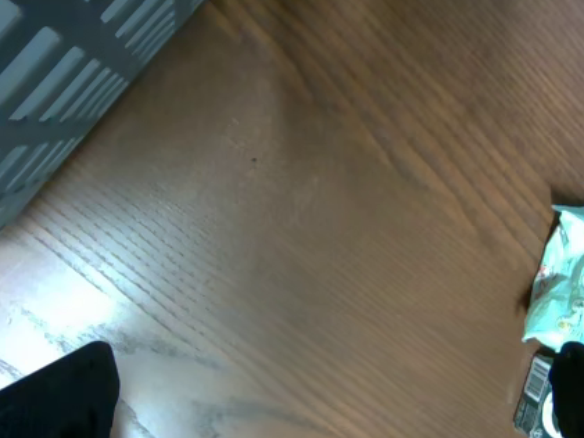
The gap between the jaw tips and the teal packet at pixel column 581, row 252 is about 304 mm.
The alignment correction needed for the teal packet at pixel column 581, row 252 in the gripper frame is 188 mm to the right and 103 mm down.
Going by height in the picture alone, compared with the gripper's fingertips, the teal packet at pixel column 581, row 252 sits higher.
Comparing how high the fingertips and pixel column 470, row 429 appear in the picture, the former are higher.
